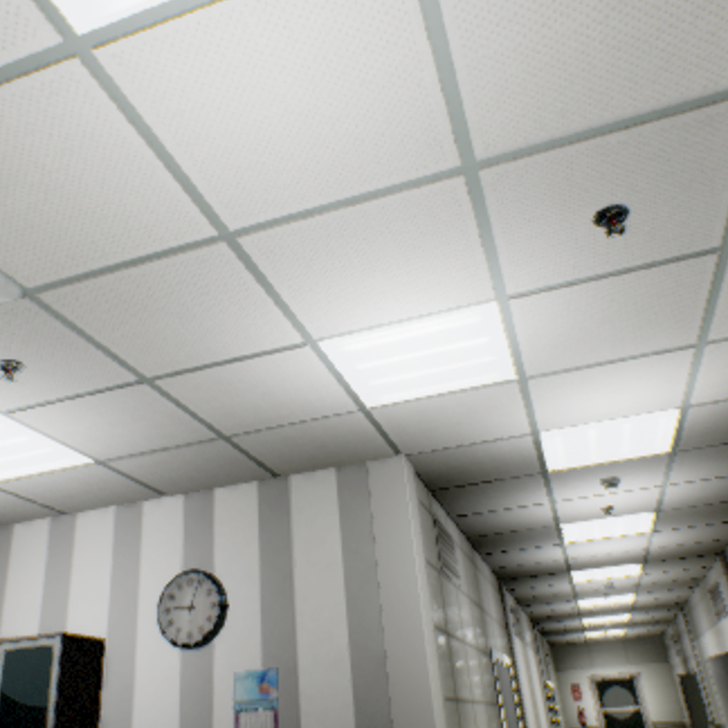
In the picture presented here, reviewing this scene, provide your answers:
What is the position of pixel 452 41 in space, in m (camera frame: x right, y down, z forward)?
(0.26, -0.98, 2.21)

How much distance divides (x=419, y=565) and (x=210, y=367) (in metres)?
2.25

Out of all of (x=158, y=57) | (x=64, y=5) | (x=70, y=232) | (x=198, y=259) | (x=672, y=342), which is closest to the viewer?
(x=64, y=5)

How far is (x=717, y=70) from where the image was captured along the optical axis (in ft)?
7.99

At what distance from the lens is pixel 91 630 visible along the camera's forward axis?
5.65 m

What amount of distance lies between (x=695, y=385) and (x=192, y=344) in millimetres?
3215

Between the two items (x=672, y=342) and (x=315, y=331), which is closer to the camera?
(x=315, y=331)

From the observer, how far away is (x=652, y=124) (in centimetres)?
262

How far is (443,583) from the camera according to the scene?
6.19 metres

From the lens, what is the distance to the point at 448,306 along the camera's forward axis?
3.61m

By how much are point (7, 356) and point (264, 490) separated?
259 cm

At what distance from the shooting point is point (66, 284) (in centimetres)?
313

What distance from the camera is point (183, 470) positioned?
17.7ft

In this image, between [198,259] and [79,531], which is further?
[79,531]

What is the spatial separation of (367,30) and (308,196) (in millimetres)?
751

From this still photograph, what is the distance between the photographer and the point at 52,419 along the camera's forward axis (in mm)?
4355

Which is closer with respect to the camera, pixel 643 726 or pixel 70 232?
pixel 70 232

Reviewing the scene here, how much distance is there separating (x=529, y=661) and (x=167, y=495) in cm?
931

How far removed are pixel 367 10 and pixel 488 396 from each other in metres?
2.95

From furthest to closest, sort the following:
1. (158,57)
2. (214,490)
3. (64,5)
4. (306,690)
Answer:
(214,490) > (306,690) > (158,57) > (64,5)

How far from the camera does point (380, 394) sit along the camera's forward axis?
176 inches

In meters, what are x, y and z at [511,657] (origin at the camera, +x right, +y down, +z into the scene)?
(2.01, 4.09, 10.18)

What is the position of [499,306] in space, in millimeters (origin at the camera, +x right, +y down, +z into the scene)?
(671, -287, 3681)
